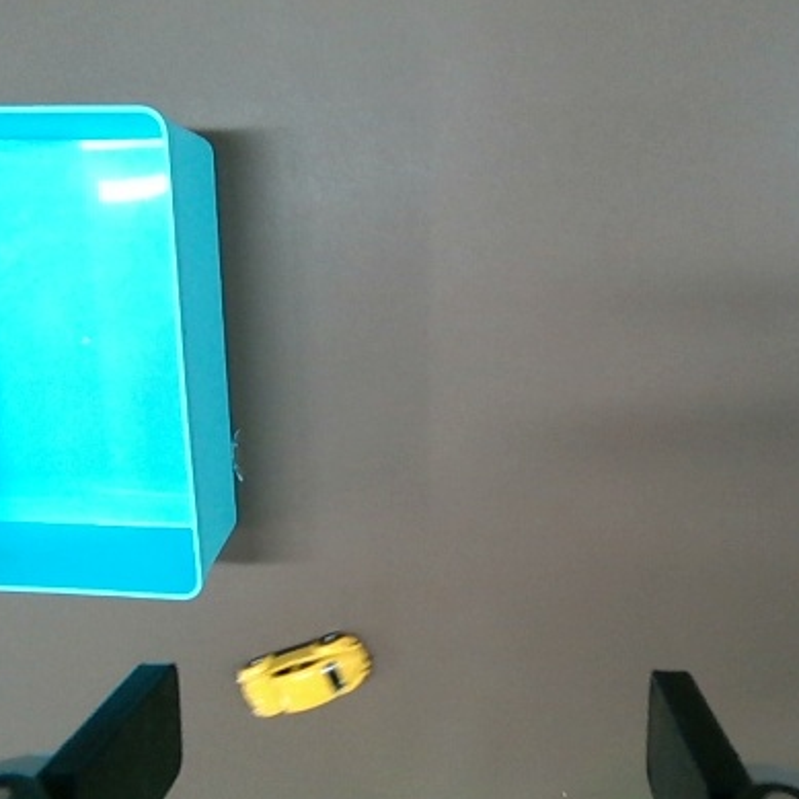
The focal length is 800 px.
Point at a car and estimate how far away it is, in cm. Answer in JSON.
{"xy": [305, 674], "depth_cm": 65.3}
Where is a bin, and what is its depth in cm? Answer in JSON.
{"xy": [204, 364], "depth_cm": 55.6}
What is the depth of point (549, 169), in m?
0.56
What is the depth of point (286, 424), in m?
0.62
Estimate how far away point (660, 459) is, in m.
0.61
